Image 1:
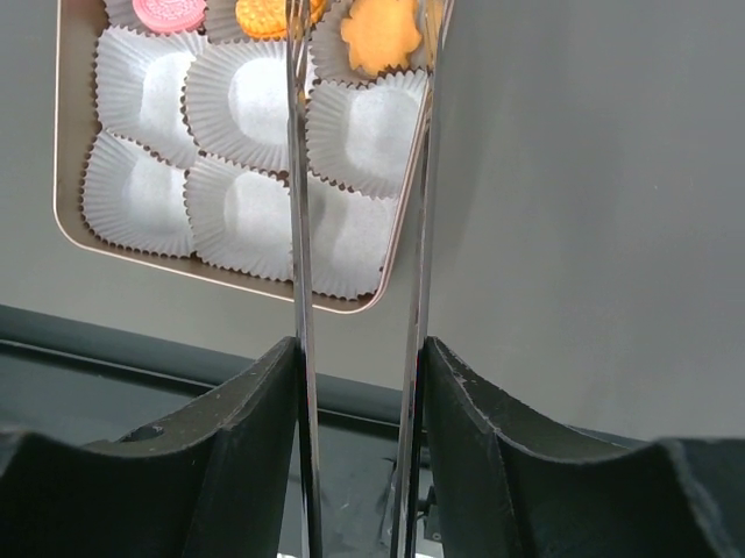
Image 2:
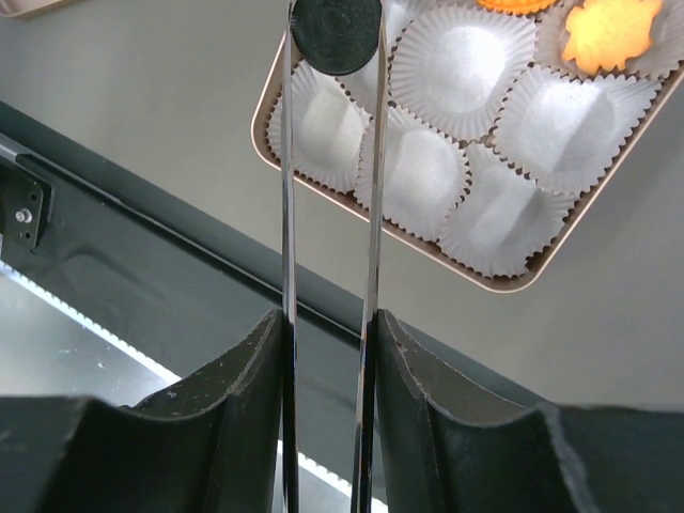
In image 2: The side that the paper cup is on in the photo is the right.
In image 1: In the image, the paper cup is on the left.
